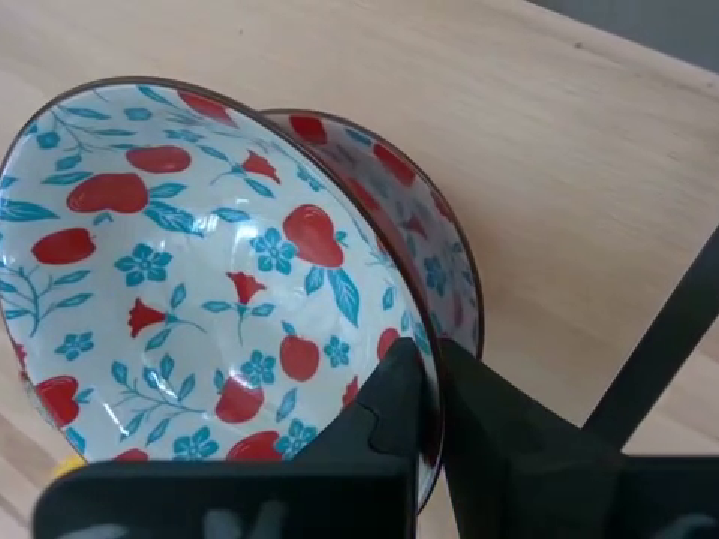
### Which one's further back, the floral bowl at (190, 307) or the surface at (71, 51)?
The surface at (71, 51)

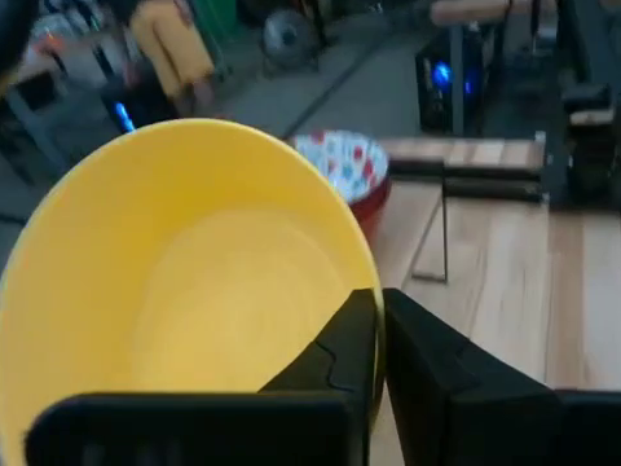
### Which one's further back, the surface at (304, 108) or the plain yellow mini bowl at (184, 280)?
The surface at (304, 108)

